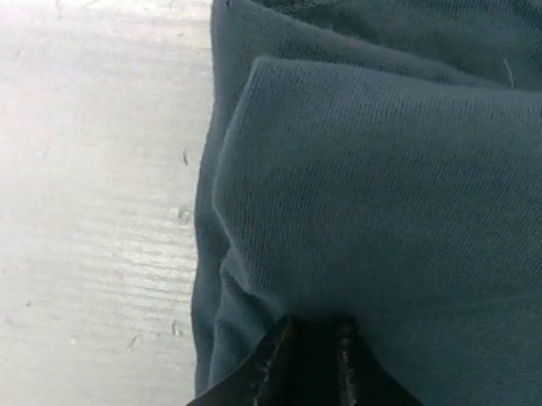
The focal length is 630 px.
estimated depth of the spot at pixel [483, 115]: 12 cm
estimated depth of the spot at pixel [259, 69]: 13 cm
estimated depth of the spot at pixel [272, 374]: 11 cm
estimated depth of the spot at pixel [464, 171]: 12 cm
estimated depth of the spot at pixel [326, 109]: 13 cm
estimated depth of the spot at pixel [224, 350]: 15 cm
